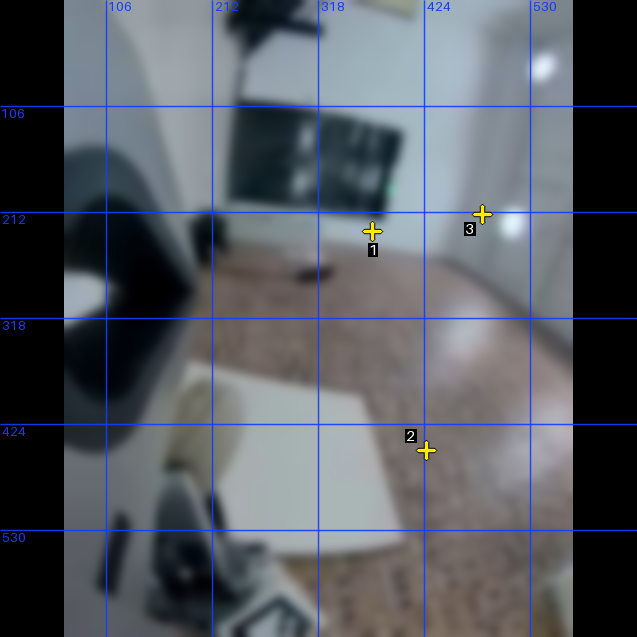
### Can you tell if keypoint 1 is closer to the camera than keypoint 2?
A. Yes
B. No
B

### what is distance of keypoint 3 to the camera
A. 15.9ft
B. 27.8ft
A

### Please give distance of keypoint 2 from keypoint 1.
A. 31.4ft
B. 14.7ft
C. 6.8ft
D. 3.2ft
B

